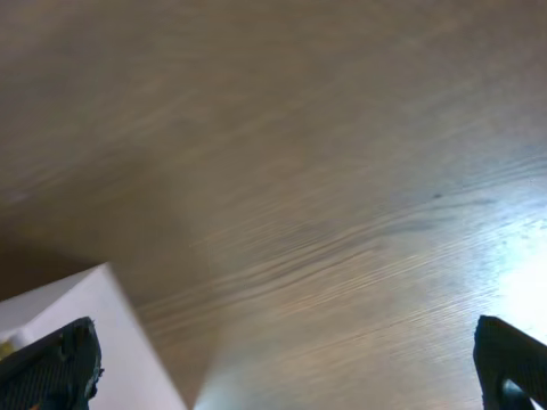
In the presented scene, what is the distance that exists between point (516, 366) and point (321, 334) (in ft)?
0.900

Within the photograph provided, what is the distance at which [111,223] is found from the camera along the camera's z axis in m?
0.330

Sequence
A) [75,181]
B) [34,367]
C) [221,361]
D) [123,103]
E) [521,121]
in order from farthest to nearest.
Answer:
[221,361] → [75,181] → [123,103] → [521,121] → [34,367]

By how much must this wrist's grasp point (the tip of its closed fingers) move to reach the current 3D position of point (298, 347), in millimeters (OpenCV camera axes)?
(22, 99, 251)

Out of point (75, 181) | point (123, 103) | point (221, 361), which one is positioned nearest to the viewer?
point (123, 103)

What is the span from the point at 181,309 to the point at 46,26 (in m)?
0.262

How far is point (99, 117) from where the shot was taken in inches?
11.95

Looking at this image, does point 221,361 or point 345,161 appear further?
point 221,361

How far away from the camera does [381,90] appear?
10.75 inches

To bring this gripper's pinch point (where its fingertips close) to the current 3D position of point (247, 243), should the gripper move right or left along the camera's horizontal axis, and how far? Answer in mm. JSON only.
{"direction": "left", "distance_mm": 23}

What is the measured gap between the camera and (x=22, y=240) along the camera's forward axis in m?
0.346

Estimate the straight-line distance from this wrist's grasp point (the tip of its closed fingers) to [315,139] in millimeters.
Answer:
214

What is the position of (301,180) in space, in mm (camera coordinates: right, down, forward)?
(23, -20, 299)

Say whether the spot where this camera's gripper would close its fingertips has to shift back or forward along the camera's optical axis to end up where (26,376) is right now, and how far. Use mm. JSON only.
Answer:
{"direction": "back", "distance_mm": 26}

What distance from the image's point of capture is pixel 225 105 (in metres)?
0.289

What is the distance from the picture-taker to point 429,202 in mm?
293

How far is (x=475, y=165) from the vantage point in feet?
0.921

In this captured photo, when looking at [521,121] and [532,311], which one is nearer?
[521,121]

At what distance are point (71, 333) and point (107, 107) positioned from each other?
0.258m

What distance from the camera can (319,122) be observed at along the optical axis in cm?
28.5

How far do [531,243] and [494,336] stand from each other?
25.9cm

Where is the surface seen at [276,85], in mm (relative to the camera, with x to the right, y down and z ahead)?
(2, -91, 280)

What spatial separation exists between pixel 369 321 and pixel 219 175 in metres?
0.185

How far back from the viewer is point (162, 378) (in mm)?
365

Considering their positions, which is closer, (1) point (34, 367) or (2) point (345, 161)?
(1) point (34, 367)

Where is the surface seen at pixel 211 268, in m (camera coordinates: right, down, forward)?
(-0.055, 0.056, 0.331)

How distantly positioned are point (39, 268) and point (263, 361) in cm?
23.2
